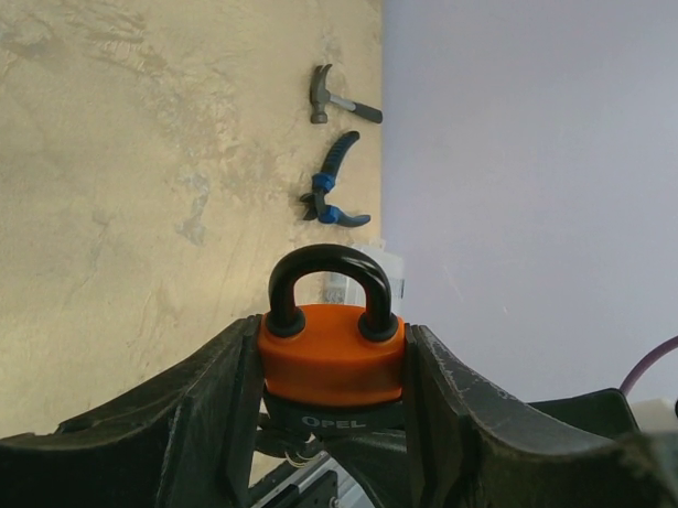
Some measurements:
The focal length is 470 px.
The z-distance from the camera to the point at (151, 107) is 339 millimetres.
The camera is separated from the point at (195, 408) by 82 millimetres.
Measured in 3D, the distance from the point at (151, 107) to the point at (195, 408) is 307 millimetres.
